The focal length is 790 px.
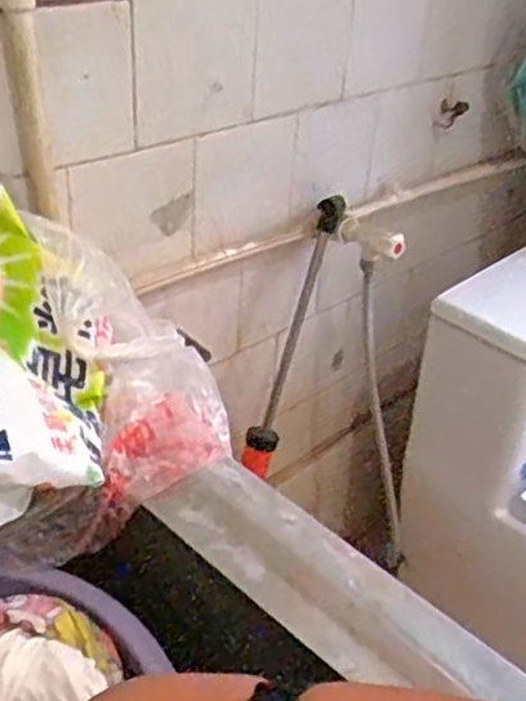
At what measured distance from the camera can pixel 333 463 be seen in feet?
4.143

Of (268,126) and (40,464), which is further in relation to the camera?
(268,126)

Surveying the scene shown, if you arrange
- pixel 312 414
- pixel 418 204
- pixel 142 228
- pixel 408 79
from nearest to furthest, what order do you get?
1. pixel 142 228
2. pixel 408 79
3. pixel 418 204
4. pixel 312 414

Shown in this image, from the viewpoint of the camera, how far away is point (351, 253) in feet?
3.332

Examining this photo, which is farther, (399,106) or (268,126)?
(399,106)

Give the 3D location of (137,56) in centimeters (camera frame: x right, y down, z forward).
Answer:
(-10.9, -25.7, 70.5)

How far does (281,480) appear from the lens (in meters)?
1.170

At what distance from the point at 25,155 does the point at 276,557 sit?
39.5cm

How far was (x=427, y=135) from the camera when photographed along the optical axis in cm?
102.7

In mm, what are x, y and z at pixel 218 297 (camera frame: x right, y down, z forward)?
(-50, -61, 909)

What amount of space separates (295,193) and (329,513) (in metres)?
0.585

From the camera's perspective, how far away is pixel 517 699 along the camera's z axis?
43.1 cm

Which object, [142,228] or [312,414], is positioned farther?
[312,414]

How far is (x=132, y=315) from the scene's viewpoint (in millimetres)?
658

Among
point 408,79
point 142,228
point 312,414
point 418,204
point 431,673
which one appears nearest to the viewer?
point 431,673

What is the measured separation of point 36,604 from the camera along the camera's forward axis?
521 millimetres

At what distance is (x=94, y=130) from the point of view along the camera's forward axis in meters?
0.709

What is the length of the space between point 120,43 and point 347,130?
328 millimetres

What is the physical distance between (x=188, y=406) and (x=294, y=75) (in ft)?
1.371

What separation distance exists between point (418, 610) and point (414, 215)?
714mm

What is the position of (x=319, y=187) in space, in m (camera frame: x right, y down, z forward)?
(0.068, -0.194, 0.942)

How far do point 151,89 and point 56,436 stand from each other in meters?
0.363

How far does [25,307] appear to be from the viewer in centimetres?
58.4
